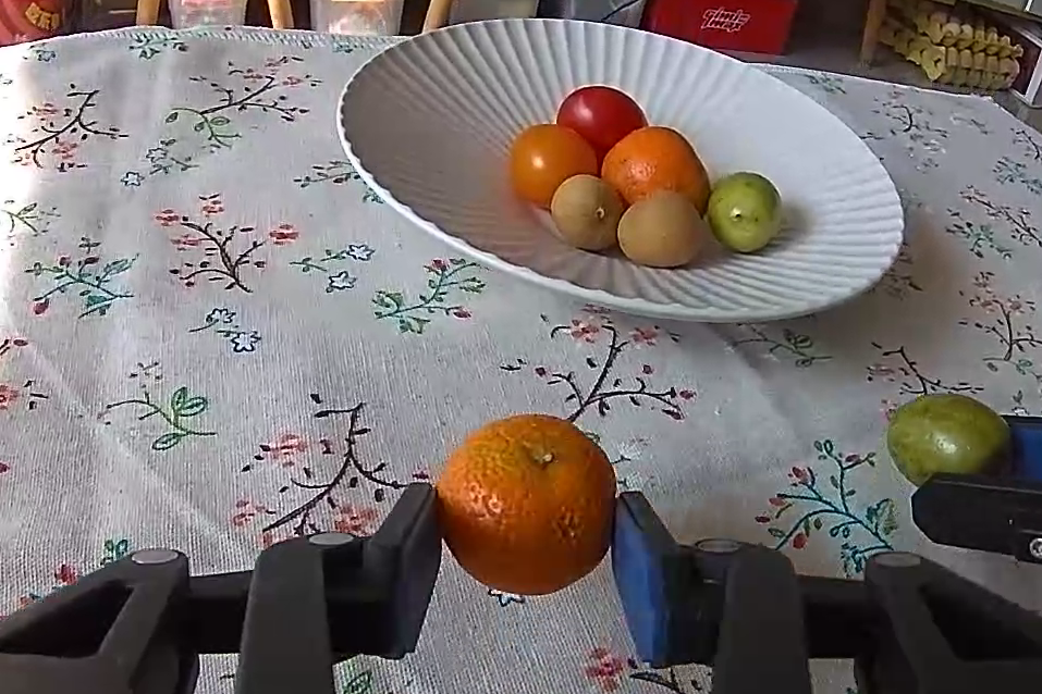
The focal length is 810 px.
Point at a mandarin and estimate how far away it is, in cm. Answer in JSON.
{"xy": [527, 491], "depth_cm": 13.7}
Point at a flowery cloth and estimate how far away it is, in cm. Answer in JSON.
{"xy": [56, 309], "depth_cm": 22.4}
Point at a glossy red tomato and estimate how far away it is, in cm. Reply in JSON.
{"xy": [600, 113], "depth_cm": 29.7}
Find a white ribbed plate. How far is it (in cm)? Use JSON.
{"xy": [430, 118], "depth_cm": 29.8}
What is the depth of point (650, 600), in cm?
10.7
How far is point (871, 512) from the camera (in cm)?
21.4
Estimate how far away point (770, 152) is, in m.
0.323
